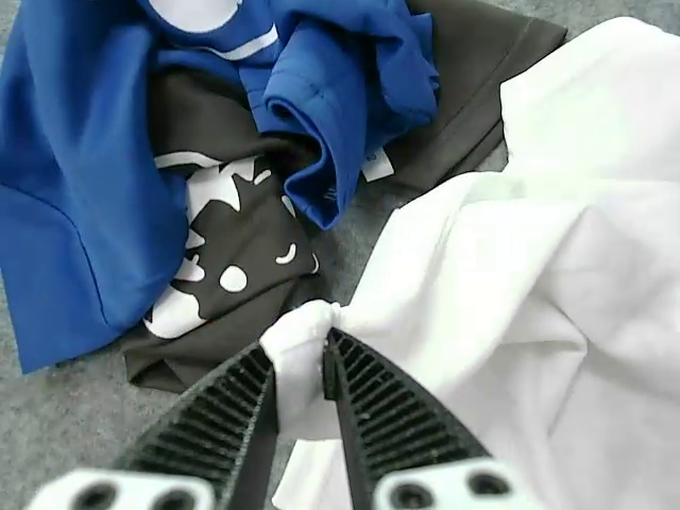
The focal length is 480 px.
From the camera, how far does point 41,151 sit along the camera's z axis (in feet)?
0.644

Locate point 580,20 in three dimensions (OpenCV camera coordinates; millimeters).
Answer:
(125, -114, 240)

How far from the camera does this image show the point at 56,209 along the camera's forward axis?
20.5 cm

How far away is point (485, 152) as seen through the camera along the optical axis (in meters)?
0.226

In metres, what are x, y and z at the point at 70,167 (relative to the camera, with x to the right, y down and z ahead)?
(-0.095, -0.031, 0.179)

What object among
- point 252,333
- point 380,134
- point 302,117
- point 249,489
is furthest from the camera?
point 380,134

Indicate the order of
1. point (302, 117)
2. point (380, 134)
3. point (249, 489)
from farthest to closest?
point (380, 134)
point (302, 117)
point (249, 489)

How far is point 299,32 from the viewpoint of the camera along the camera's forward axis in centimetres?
17.4

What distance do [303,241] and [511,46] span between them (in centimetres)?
13.9

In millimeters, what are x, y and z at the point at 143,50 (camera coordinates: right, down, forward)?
(-70, -76, 184)

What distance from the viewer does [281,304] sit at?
0.191 meters

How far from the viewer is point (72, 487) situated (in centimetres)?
7.2

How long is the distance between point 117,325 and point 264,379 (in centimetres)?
11.0

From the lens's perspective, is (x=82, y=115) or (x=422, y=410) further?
(x=82, y=115)

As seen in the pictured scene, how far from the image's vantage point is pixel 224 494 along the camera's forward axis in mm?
76

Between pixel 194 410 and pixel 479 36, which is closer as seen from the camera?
pixel 194 410

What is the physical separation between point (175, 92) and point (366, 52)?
7.7 cm

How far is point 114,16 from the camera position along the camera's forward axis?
0.182 meters

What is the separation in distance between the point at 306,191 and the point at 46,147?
4.25 inches

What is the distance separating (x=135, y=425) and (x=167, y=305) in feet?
0.213

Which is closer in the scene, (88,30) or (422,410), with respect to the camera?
(422,410)

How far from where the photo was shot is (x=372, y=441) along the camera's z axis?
3.47 inches
